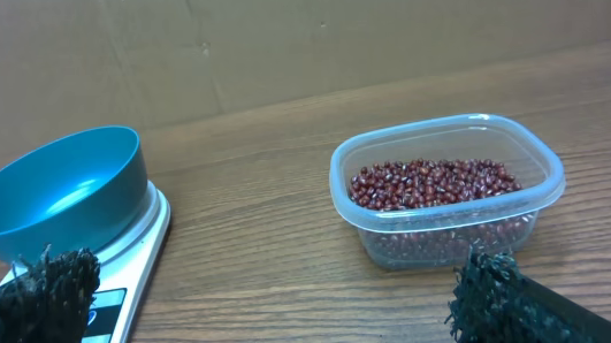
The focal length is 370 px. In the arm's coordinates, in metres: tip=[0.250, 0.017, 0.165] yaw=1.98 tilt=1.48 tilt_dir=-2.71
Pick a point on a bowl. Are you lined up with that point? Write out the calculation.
Bowl: pixel (413, 238)
Going straight down, the gripper lands: below the picture
Error right in the picture ≈ 0.064 m
Error up in the picture ≈ 0.126 m
Picture right, in the arm's axes = (cos(yaw), sin(yaw)) = (cos(1.98), sin(1.98)) = (-0.398, 0.917)
Picture up, in the arm's axes = (-sin(yaw), cos(yaw)) = (-0.917, -0.398)
Move = error right × picture right + error up × picture up = 0.064 × (-0.398, 0.917) + 0.126 × (-0.917, -0.398) = (-0.141, 0.009) m
Target = tip + move = (0.250, 0.017) + (-0.141, 0.009) = (0.109, 0.026) m
Distance to move = √((-0.141)² + 0.009²) = 0.141 m
Lined up (within 0.02 m)? 0.141 ≥ 0.02, so no
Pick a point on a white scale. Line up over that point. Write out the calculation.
White scale: pixel (127, 257)
Going straight down, the gripper lands: below the picture
Error right in the picture ≈ -0.183 m
Error up in the picture ≈ 0.177 m
Picture right, in the arm's axes = (cos(yaw), sin(yaw)) = (cos(1.98), sin(1.98)) = (-0.398, 0.917)
Picture up, in the arm's axes = (-sin(yaw), cos(yaw)) = (-0.917, -0.398)
Move = error right × picture right + error up × picture up = -0.183 × (-0.398, 0.917) + 0.177 × (-0.917, -0.398) = (-0.089, -0.238) m
Target = tip + move = (0.250, 0.017) + (-0.089, -0.238) = (0.161, -0.221) m
Distance to move = √((-0.089)² + (-0.238)²) = 0.254 m
Lined up before the move (within 0.02 m)? 0.254 ≥ 0.02, so no
